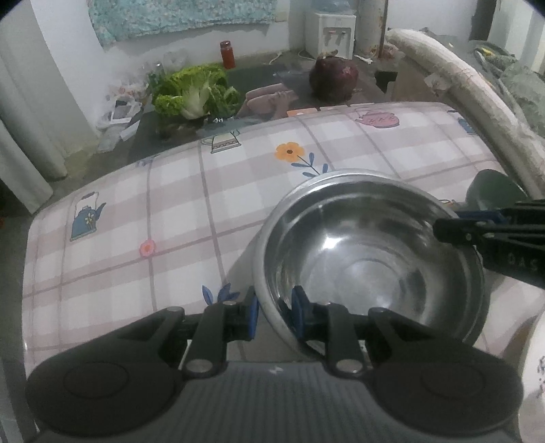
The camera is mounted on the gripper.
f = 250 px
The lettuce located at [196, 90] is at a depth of 38.6 centimetres.
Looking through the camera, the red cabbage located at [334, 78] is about 39.9 centimetres away.
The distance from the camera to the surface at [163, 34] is 120.6 centimetres.
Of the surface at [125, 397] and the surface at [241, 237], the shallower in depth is the surface at [125, 397].
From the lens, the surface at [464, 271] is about 15.6 centimetres away.
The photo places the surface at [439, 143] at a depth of 30.8 centimetres.
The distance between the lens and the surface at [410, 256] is 19.2 centimetres.
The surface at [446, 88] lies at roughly 38.6 centimetres from the camera.
